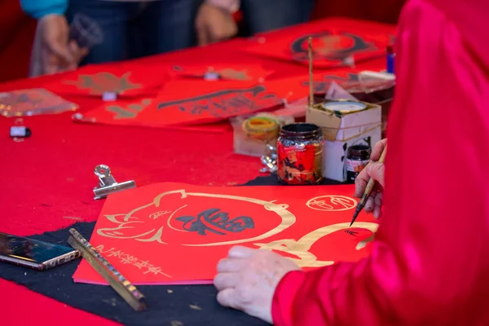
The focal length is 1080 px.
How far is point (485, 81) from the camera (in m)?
1.13
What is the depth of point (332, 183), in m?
1.63
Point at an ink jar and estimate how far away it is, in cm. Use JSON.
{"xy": [300, 154], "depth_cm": 161.1}
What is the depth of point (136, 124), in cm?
197.9
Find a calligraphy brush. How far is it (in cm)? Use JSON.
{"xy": [367, 190], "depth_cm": 140.8}
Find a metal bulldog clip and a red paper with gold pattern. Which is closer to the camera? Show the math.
Metal bulldog clip: pixel (109, 182), depth: about 162.1 cm
Red paper with gold pattern: pixel (222, 224), depth: about 145.3 cm
Comparison: 145.3 < 162.1
Answer: red paper with gold pattern
